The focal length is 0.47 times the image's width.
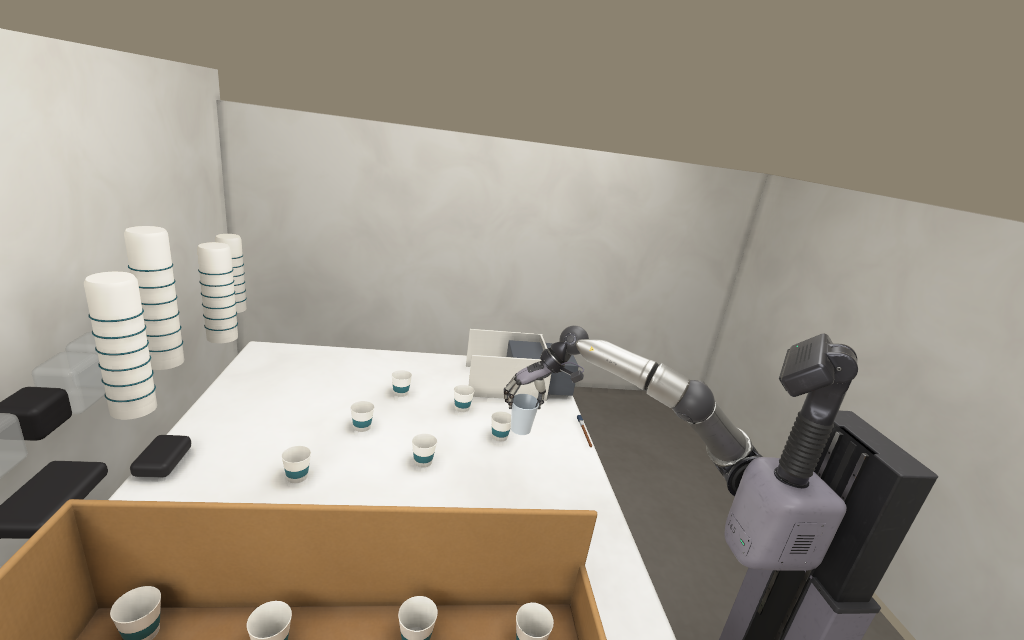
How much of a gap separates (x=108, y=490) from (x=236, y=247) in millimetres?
1098

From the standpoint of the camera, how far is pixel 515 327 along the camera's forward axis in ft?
10.926

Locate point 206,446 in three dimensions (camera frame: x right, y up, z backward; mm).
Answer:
(-862, -357, -1395)

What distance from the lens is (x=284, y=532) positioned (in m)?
0.913

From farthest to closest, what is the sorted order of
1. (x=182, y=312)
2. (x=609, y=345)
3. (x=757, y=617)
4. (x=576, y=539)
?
(x=182, y=312) > (x=757, y=617) > (x=609, y=345) > (x=576, y=539)

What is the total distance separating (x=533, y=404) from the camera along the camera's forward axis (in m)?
1.235

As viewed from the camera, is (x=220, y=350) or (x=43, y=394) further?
(x=220, y=350)

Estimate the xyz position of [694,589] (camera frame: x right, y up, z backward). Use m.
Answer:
(0.760, -1.122, -2.058)

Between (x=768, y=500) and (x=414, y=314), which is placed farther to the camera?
(x=414, y=314)

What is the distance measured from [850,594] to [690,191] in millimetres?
2505

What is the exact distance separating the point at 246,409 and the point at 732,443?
1.423 m

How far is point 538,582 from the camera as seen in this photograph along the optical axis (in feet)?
3.396

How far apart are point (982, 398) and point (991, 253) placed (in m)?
0.531

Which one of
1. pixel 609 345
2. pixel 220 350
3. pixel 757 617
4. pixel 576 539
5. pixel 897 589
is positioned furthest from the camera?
pixel 220 350

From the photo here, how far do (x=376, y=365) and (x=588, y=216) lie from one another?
1.736 meters

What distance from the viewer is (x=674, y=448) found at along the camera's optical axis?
2996 mm

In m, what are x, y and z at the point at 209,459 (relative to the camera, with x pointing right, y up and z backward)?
(-0.825, -0.381, -1.349)

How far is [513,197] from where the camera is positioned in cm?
299.8

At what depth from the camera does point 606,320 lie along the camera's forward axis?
11.105 feet

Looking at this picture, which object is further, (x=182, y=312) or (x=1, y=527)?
(x=182, y=312)

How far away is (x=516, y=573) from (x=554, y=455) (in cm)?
56.8

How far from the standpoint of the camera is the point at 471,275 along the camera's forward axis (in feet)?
10.358

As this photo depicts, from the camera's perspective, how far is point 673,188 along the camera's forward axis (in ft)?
10.121
